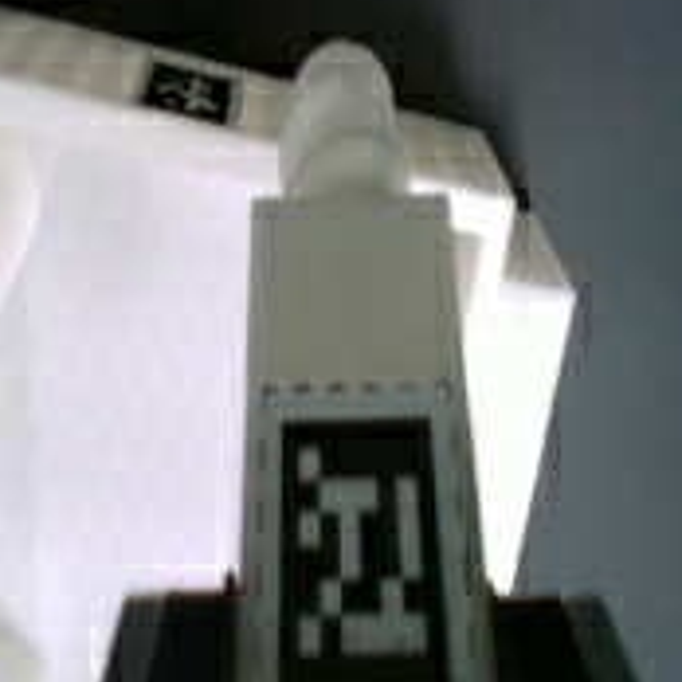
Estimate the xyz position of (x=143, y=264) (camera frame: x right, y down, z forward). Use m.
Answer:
(-0.058, -0.013, 0.179)

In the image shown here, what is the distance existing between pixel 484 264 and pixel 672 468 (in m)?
0.11

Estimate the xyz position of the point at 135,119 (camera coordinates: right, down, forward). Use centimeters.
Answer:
(-4.7, -2.8, 13.9)

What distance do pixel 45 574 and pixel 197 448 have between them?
0.193 ft

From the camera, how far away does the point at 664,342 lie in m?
0.21

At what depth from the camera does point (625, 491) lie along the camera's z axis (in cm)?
22.4

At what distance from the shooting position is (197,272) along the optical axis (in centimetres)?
18.2

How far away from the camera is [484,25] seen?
172mm

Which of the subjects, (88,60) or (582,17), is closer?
(88,60)

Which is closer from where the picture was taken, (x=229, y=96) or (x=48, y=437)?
(x=229, y=96)

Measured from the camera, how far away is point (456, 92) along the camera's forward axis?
17.6 centimetres

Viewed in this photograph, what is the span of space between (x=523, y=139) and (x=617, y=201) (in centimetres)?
3.3

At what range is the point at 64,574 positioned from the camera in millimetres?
208

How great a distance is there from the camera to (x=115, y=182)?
171 millimetres

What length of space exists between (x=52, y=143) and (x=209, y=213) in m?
0.04

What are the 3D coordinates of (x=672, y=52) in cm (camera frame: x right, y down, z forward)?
(9.4, -4.6, 18.0)

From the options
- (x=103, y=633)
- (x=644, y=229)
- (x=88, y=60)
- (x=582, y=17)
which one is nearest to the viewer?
(x=88, y=60)

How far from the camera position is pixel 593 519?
0.23 m

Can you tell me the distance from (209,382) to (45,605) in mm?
76

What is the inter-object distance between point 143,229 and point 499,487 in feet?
0.37

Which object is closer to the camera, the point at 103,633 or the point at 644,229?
the point at 644,229

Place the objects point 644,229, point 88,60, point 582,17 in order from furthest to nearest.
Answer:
point 644,229
point 582,17
point 88,60

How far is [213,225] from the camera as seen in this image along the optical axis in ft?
0.59
